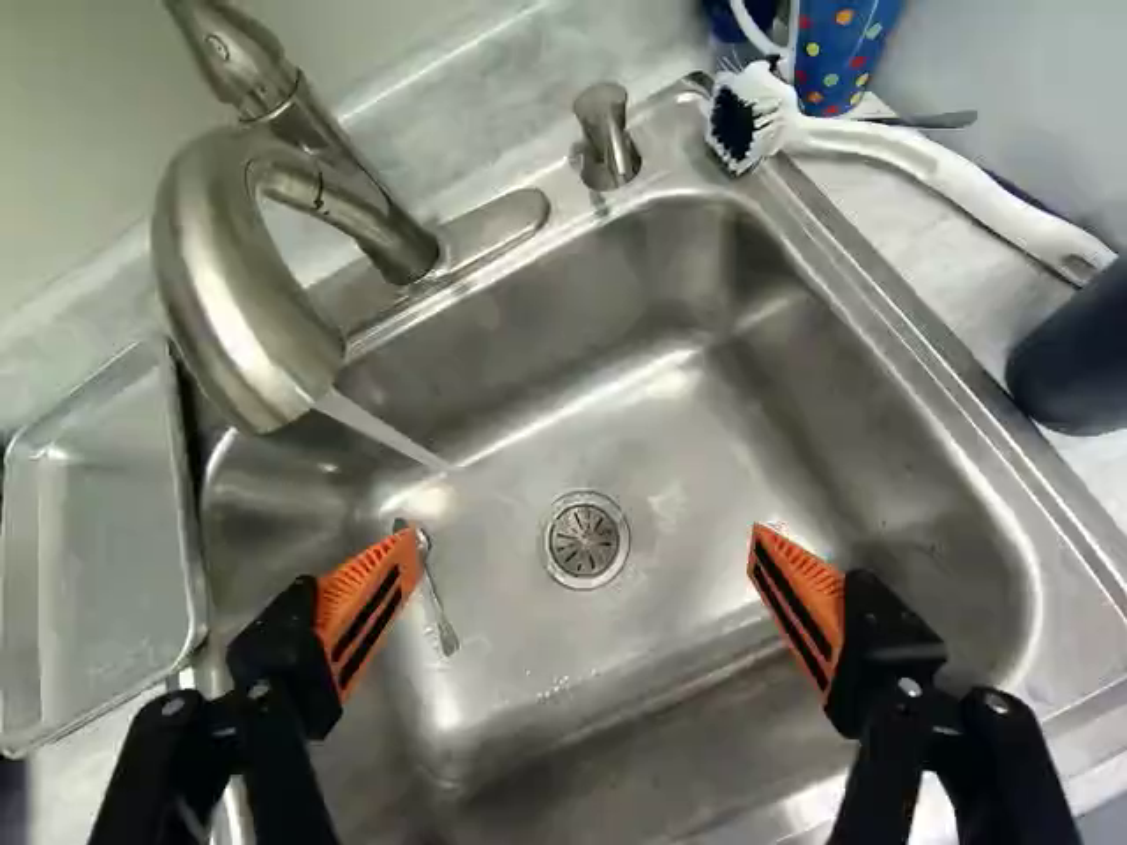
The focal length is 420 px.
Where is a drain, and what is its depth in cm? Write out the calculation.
Pixel: (589, 532)
Endpoints: (587, 492), (587, 588)
Span in the image = 588 - 492 = 96 px
True span ≈ 11.3 cm
Distance from the camera = focal length * true span / span in the image = 420 * 11.3 / 96 = 49.4 cm
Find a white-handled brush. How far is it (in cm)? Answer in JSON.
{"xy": [758, 122], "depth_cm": 29.3}
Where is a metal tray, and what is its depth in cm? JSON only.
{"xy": [103, 602], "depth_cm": 34.2}
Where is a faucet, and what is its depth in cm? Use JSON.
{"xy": [611, 159], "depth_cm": 35.0}
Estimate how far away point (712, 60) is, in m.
0.377
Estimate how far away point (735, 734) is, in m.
0.314
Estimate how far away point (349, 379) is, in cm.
39.3
